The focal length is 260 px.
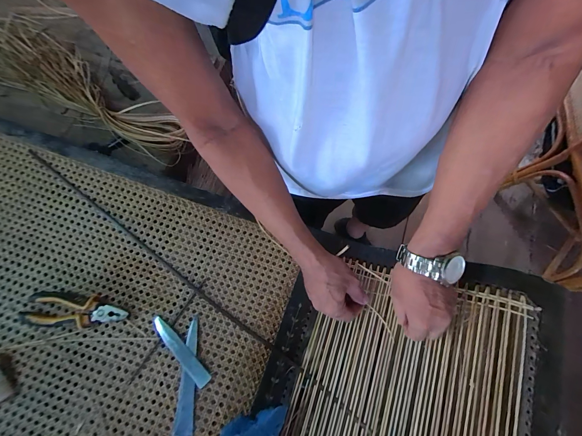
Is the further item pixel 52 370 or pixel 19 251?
pixel 19 251

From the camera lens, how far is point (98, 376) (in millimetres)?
421

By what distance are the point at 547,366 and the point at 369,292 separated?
239mm

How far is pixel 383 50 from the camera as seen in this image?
0.19 m

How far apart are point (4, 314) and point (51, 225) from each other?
0.16 metres

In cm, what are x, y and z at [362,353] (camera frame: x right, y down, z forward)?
(11.7, 22.1, 43.0)

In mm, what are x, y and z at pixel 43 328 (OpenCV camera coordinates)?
(-405, 181, 432)

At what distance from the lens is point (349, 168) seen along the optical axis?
0.33 metres

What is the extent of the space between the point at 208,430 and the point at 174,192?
0.41 metres

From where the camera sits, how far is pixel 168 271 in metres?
0.47

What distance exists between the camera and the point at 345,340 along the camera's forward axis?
17.57 inches

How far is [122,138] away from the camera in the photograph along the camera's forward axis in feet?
2.02

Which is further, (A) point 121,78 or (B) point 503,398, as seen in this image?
(A) point 121,78

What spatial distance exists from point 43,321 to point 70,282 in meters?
0.07

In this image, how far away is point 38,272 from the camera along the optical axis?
455 mm

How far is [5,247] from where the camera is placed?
1.523 ft

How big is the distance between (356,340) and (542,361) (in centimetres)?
23.9

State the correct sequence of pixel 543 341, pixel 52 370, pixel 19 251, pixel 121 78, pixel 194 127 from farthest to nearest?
pixel 121 78 > pixel 19 251 > pixel 52 370 > pixel 543 341 > pixel 194 127

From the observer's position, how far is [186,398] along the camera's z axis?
1.373 ft

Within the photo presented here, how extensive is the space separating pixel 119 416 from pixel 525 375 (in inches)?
22.75

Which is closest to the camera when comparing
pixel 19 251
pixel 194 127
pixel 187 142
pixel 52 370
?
pixel 194 127

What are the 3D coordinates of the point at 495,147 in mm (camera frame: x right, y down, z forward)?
(205, -70, 264)

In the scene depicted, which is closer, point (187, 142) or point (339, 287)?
point (339, 287)
